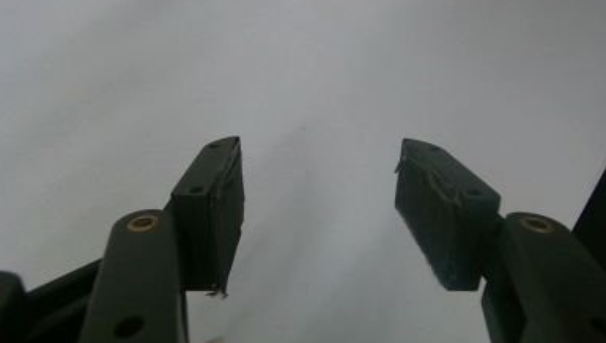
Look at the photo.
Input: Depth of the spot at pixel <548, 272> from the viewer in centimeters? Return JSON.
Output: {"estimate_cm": 5.9}
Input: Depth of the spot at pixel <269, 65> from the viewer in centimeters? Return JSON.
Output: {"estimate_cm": 18.2}
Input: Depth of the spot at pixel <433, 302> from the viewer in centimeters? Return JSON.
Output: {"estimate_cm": 15.6}
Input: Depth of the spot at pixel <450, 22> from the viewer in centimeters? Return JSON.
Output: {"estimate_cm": 21.2}
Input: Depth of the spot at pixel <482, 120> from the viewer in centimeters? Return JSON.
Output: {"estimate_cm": 19.2}
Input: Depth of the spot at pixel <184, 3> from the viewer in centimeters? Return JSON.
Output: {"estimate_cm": 18.7}
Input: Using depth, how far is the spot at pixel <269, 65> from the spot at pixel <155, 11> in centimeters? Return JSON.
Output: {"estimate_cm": 6.9}
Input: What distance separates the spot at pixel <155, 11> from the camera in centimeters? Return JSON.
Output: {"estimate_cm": 18.3}
